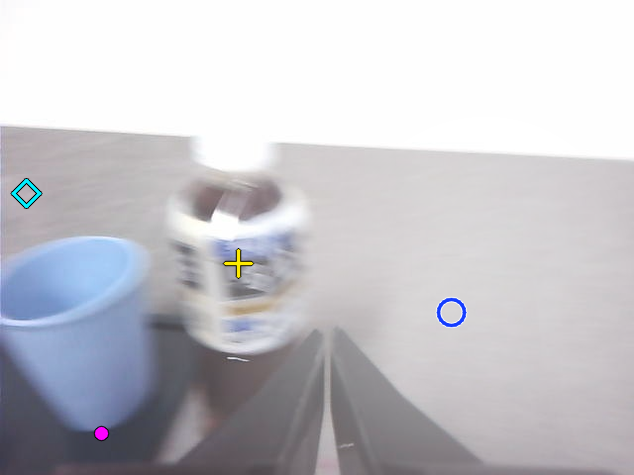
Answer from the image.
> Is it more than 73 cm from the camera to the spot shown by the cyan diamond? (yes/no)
No
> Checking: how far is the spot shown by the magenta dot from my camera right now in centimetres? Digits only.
29.2
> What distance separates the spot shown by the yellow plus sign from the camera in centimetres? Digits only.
19.8
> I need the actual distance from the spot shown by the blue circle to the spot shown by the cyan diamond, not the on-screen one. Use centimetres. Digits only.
53.7
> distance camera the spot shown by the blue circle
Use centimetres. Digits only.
39.9
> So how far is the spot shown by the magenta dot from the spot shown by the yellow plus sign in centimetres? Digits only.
18.4
